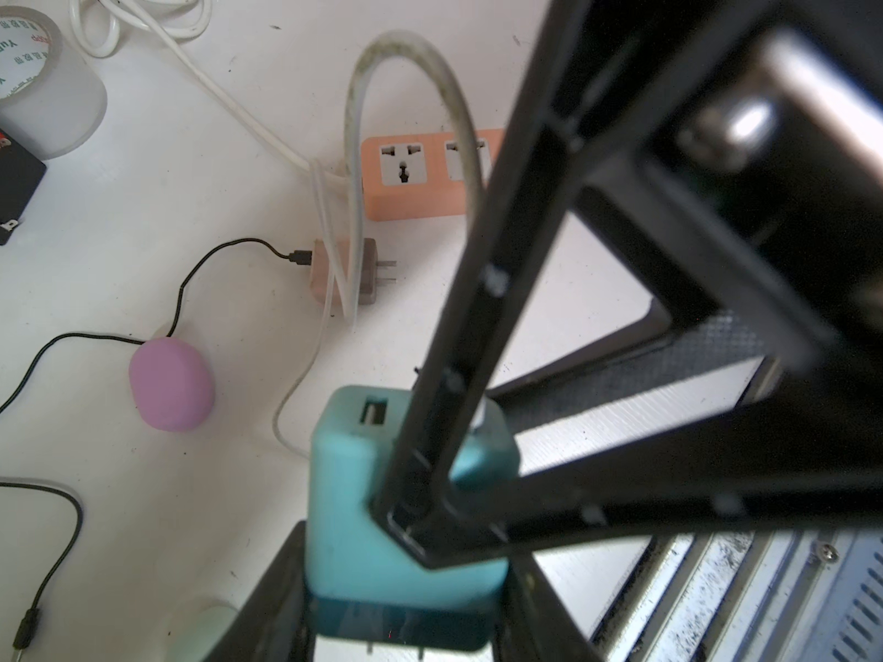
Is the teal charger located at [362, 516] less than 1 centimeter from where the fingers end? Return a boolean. false
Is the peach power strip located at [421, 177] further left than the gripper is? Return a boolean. false
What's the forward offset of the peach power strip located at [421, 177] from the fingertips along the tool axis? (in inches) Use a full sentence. The gripper's remaining advance to be level with the peach power strip located at [421, 177] is 8.9 inches.
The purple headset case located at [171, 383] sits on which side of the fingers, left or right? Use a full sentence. In the photo, the purple headset case located at [171, 383] is found to the left of the gripper.
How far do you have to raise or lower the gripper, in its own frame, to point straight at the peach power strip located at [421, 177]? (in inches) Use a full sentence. The gripper's vertical error to the peach power strip located at [421, 177], expressed in its own frame, is 2.3 inches up.
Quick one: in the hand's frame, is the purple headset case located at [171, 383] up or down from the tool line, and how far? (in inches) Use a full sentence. The up/down move of the end effector in its own frame that lines it up with the purple headset case located at [171, 383] is 1.8 inches down.
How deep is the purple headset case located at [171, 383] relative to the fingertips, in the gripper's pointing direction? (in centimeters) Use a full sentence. The gripper's remaining advance to be level with the purple headset case located at [171, 383] is 13.0 centimeters.
